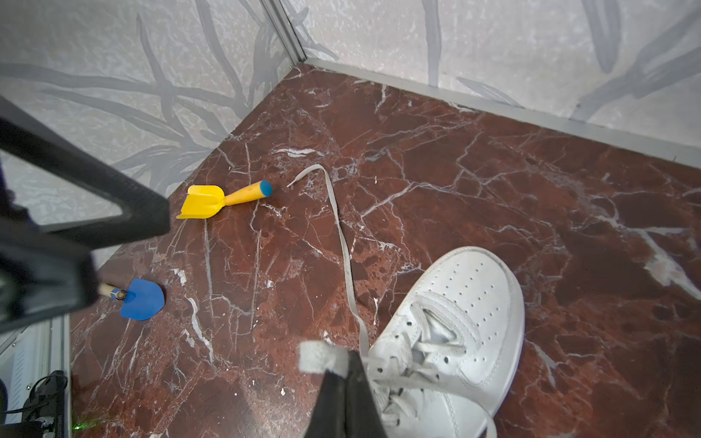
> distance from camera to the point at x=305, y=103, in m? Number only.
0.515
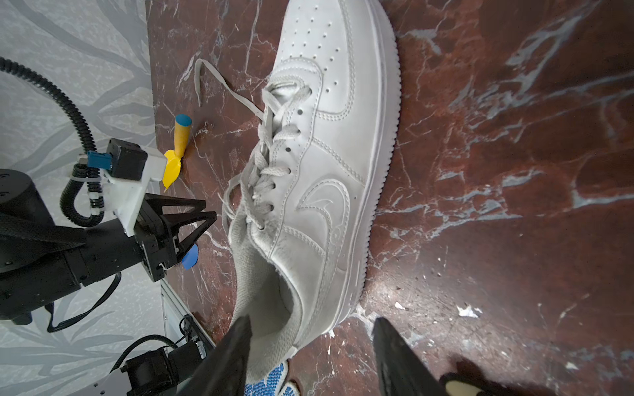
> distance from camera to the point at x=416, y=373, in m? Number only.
0.064
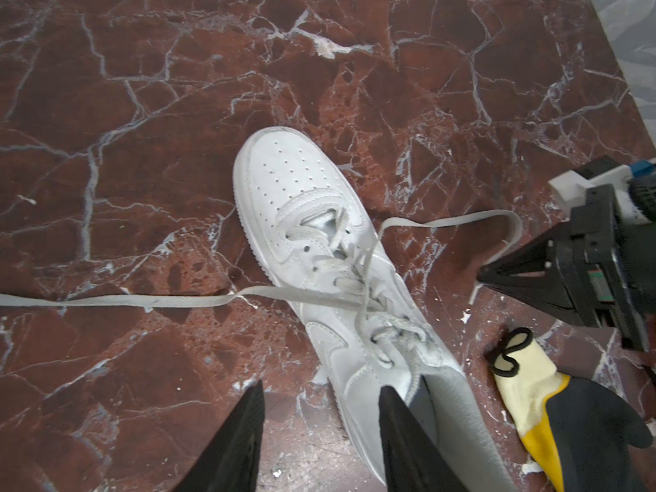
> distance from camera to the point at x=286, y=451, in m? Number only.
0.226
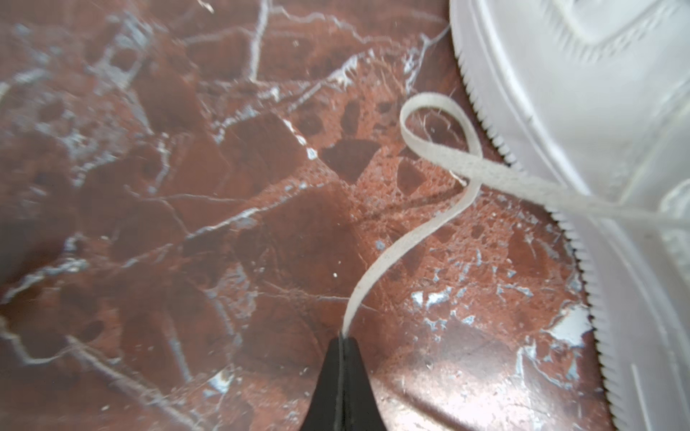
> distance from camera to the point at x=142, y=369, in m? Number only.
0.129
